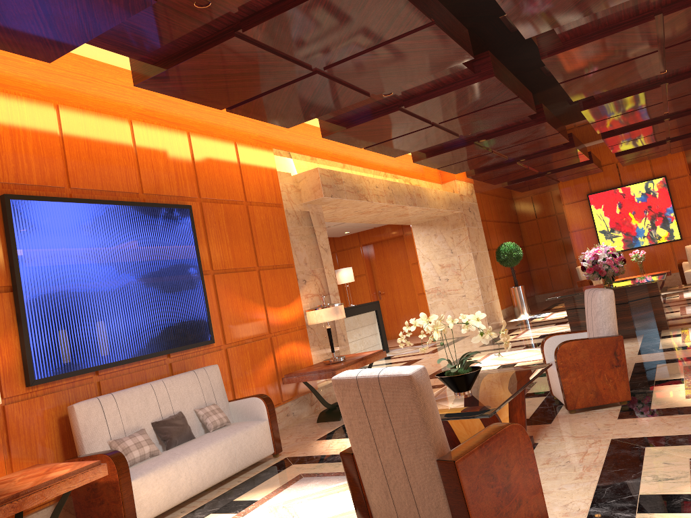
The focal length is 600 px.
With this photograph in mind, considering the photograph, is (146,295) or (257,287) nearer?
(146,295)

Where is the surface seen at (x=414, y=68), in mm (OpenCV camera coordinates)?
(644, -1552, 5568)

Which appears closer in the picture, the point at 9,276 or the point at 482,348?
the point at 9,276

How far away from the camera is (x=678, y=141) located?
13.1 meters

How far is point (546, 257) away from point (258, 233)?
46.9 ft

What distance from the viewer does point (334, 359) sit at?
691cm

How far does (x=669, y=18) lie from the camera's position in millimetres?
5585

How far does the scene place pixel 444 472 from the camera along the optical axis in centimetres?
249

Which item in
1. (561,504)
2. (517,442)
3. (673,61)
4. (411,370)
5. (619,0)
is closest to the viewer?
(411,370)

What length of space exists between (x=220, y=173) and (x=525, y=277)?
46.0 feet

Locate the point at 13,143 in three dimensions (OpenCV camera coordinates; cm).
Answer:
(-263, -73, 473)

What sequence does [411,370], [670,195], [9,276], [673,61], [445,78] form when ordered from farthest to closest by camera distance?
[670,195], [673,61], [445,78], [9,276], [411,370]

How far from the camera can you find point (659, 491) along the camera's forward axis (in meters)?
3.14

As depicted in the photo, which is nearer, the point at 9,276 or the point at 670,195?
the point at 9,276

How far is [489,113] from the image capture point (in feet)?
25.2

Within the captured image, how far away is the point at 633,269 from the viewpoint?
16148 mm

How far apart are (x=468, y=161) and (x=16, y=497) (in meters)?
8.79

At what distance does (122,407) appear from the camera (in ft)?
15.5

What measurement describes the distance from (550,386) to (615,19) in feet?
11.5

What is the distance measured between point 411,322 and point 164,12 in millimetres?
2703

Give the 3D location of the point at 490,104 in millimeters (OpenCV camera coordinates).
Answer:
(1757, -1590, 7260)

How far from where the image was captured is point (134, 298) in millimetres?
5355

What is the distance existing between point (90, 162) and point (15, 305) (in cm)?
147
